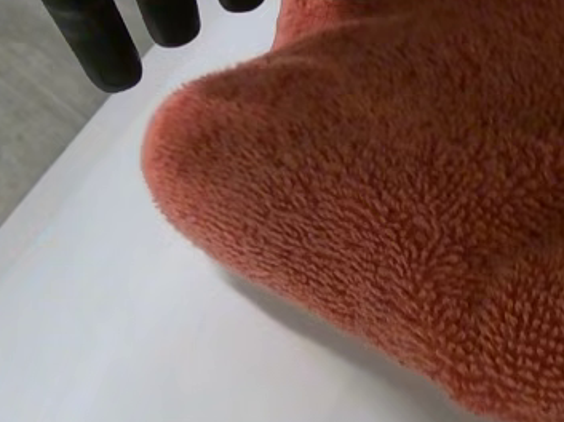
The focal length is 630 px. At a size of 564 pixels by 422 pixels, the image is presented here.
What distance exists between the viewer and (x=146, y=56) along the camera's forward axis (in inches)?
25.15

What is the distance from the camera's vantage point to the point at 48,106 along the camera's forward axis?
63.4 centimetres

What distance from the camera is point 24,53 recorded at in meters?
0.618

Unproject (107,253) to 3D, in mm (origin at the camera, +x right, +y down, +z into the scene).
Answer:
(-93, 23, 354)

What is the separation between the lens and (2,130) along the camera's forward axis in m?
0.620

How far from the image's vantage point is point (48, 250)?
1.460 feet

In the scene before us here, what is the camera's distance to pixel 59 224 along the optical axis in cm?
46.3

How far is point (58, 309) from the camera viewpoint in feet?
1.173

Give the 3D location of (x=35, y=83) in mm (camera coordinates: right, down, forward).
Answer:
(-229, -120, 626)

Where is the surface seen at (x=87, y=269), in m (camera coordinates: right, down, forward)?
(-0.107, 0.033, 0.363)

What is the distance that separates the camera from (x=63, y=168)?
0.592 metres

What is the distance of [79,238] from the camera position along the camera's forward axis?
16.06 inches
